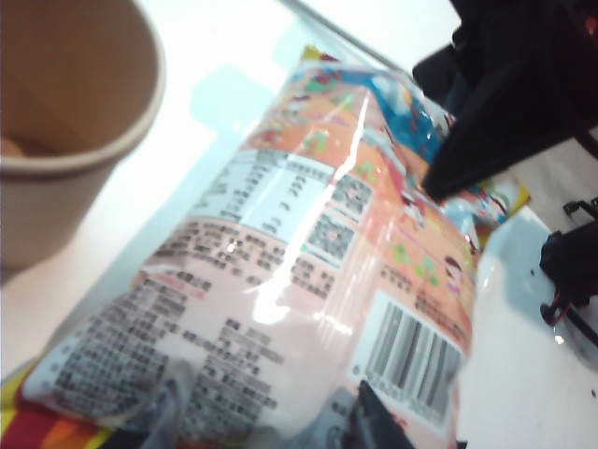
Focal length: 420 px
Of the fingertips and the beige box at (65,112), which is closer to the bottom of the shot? The fingertips.
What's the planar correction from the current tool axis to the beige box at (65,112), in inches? 3.3 inches left, 1.5 inches up.
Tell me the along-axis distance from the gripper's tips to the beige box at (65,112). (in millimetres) 97 millimetres.
